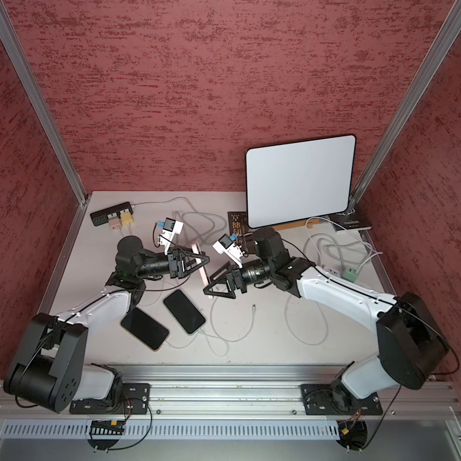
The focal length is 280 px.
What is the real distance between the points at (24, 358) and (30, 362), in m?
0.011
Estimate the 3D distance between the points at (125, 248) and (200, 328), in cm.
37.8
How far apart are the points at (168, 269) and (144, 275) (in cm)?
7.0
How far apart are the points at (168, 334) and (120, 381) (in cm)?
20.7
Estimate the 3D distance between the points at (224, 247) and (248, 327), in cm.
31.9
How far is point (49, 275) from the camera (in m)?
1.033
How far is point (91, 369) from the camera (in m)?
0.581
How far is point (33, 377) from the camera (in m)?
0.429
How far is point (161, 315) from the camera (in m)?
0.903
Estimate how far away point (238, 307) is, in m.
0.923
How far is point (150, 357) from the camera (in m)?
0.830
